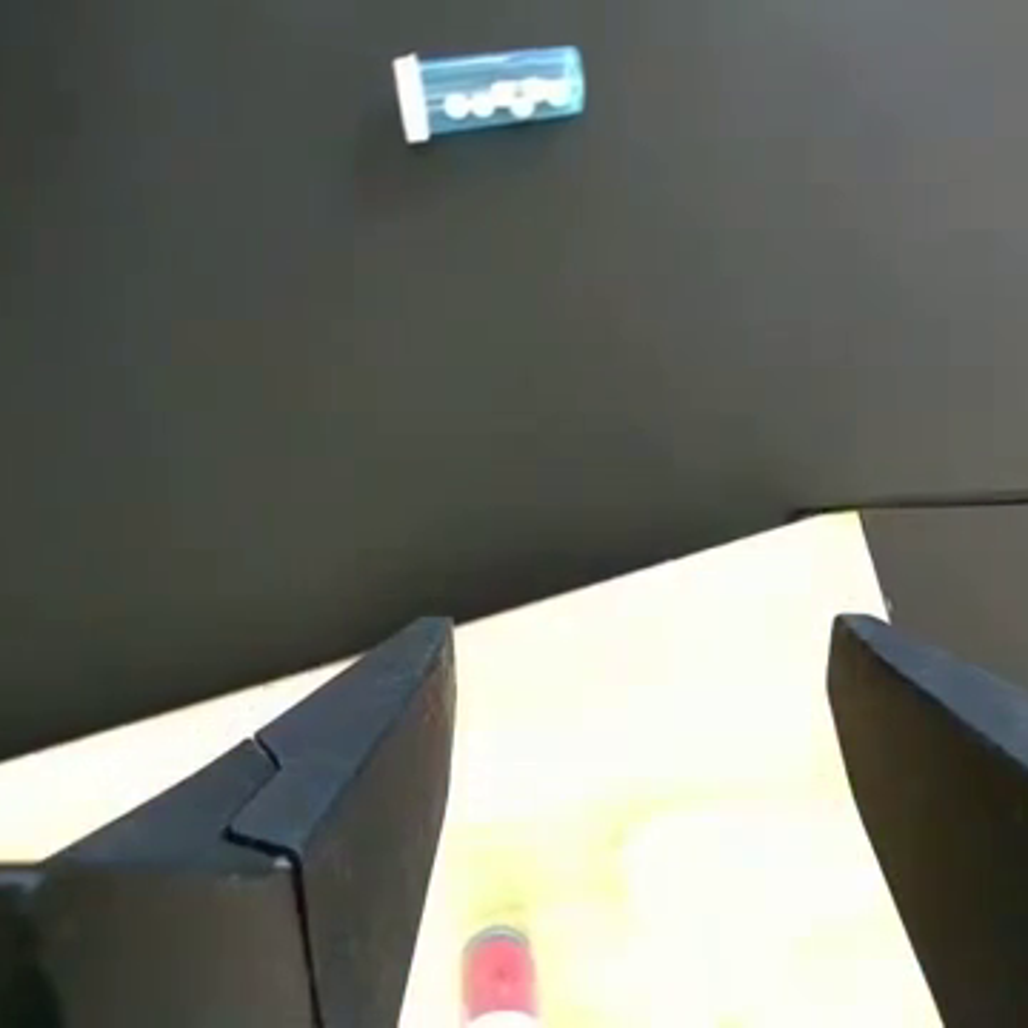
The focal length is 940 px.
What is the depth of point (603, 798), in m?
0.279
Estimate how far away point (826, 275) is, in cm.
34.0
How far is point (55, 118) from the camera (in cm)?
31.6
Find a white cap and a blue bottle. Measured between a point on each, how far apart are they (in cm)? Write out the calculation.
White cap: at (415, 109), depth ≈ 30.9 cm
Blue bottle: at (484, 89), depth ≈ 31.2 cm
Difference across the image ≈ 2.4 cm
Depth difference = 31.2 − 30.9 = 0.3 cm
Distance = √(difference across the image² + depth difference²) = √(2.4² + 0.3²) = 2.4 cm
